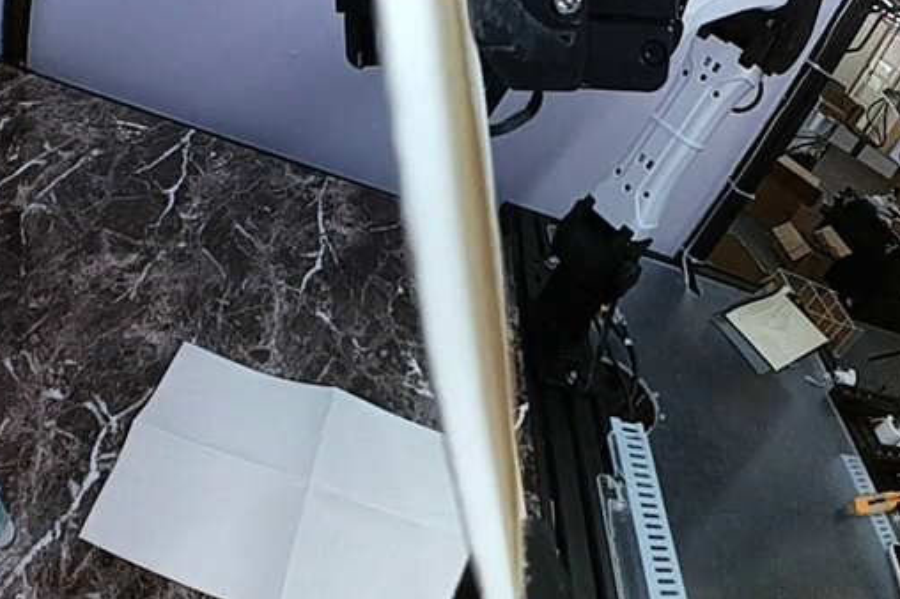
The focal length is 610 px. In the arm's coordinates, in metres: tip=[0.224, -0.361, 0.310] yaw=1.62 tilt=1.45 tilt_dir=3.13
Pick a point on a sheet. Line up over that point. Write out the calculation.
Sheet: pixel (287, 500)
Going straight down, the gripper lands: below the image
Offset right in the image ≈ -0.031 m
Offset up in the image ≈ 0.159 m
Image right, in the arm's axes = (cos(yaw), sin(yaw)) = (cos(1.62), sin(1.62)) = (-0.049, 0.999)
Image up, in the arm's axes = (-sin(yaw), cos(yaw)) = (-0.999, -0.049)
Move = offset right × image right + offset up × image up = -0.031 × (-0.049, 0.999) + 0.159 × (-0.999, -0.049) = (-0.157, -0.039) m
New position = tip + move = (0.224, -0.361) + (-0.157, -0.039) = (0.067, -0.400) m
Distance to move = √((-0.157)² + (-0.039)²) = 0.162 m
Lined up before the move (within 0.02 m)? 0.162 ≥ 0.02, so no
